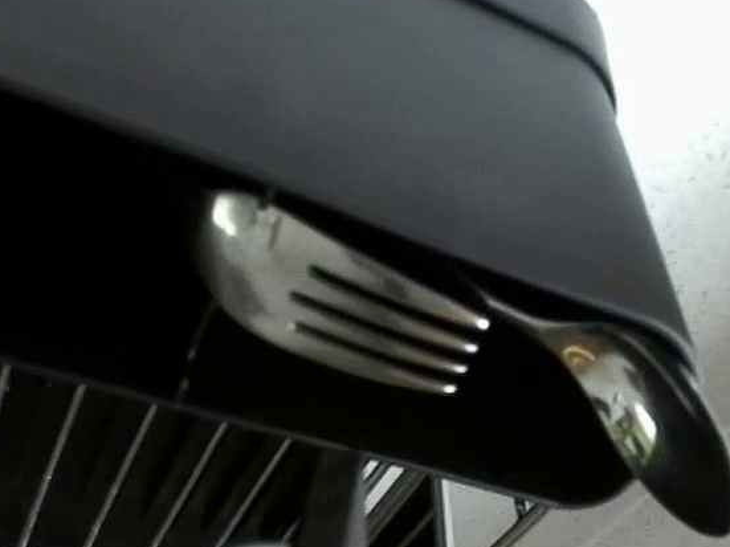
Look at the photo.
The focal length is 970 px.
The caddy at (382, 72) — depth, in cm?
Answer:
19.6 centimetres
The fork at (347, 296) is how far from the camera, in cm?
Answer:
16.7 centimetres
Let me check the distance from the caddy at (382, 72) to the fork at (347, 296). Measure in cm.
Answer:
5.6 centimetres
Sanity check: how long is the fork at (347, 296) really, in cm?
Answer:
5.2 centimetres
